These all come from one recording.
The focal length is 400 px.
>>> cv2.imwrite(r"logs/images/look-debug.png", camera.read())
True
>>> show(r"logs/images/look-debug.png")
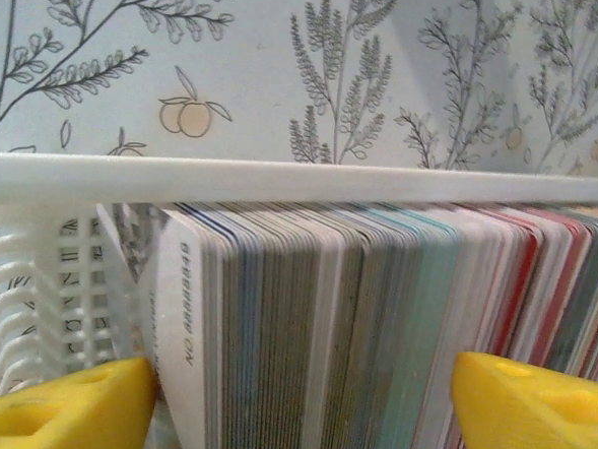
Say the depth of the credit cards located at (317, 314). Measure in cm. Roughly 7.5 cm
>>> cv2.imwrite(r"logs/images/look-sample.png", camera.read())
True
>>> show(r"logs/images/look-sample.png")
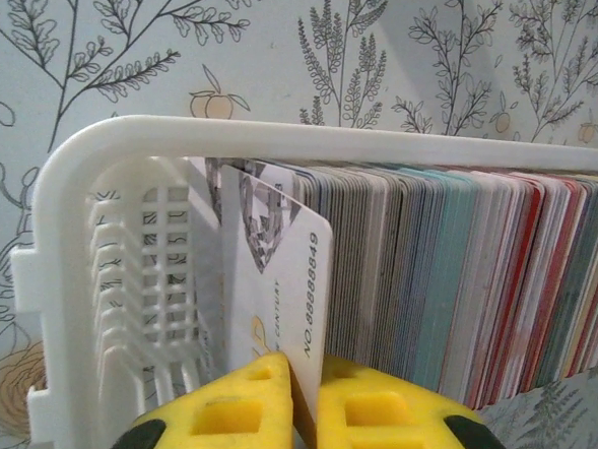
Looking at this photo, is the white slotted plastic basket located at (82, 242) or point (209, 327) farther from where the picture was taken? Point (209, 327)
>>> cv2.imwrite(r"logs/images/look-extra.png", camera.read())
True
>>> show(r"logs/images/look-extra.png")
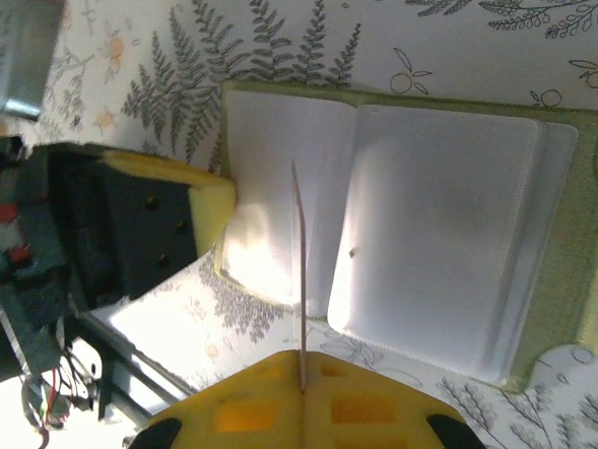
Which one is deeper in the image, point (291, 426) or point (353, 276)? Point (353, 276)
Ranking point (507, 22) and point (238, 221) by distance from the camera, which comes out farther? Point (238, 221)
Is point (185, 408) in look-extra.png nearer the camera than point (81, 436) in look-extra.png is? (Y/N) Y
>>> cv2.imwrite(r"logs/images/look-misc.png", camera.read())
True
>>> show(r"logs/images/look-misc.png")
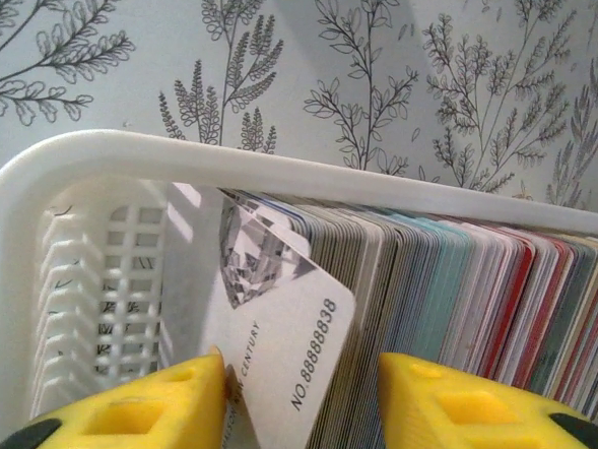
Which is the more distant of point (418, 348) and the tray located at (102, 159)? Point (418, 348)
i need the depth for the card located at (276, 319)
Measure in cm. Roughly 7.3 cm
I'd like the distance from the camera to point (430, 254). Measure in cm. Roughly 9.5 cm
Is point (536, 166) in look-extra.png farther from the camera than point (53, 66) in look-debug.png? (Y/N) Y
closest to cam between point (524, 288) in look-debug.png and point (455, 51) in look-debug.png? Point (524, 288) in look-debug.png
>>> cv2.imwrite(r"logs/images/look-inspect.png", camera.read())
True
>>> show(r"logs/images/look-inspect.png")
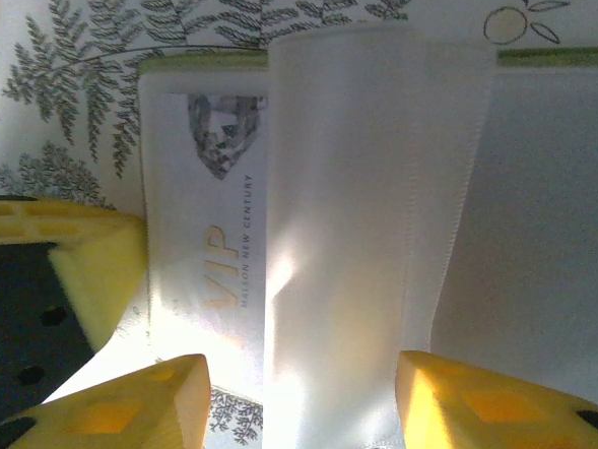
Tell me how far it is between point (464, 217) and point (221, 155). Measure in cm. Roughly 6.7 cm
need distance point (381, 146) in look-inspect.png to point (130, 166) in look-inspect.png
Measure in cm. Roughly 9.0 cm
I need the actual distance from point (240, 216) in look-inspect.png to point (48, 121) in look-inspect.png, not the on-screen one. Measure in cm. Roughly 9.3 cm
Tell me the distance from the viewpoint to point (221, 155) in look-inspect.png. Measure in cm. Roughly 11.3 cm
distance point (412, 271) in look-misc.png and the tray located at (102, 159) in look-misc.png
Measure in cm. Roughly 7.0 cm
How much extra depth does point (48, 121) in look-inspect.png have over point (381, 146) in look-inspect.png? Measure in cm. Roughly 5.7 cm
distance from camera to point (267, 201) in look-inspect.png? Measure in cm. Roughly 10.9 cm
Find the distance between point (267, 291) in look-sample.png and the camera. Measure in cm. Roughly 9.2 cm
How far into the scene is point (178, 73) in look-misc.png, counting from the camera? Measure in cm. Roughly 10.9 cm
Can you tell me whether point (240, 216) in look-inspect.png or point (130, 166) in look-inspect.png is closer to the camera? Point (240, 216) in look-inspect.png
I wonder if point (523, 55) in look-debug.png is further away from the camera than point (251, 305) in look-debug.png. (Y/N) Y
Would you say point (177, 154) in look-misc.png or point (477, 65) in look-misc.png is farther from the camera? Point (477, 65) in look-misc.png
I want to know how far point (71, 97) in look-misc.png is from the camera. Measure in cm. Roughly 9.9 cm
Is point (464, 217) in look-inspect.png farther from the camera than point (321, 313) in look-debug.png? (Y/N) Y
